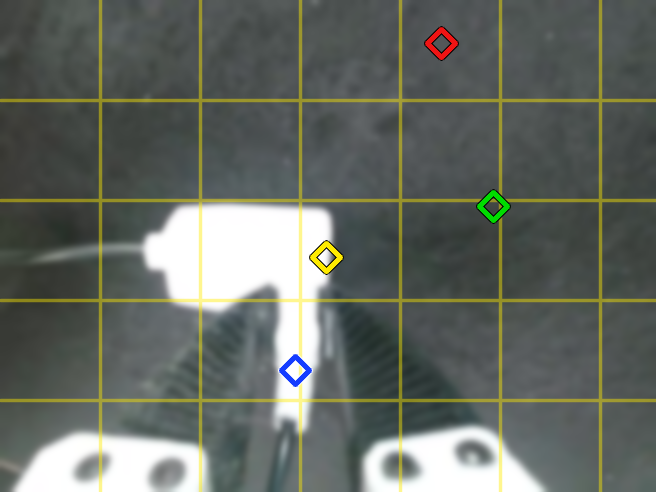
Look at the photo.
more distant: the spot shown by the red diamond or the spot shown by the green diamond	the spot shown by the green diamond
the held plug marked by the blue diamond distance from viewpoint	12 centimeters
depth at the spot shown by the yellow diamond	13 centimeters
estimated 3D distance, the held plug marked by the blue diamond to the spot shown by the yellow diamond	3 centimeters
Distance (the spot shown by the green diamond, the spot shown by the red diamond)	5 centimeters
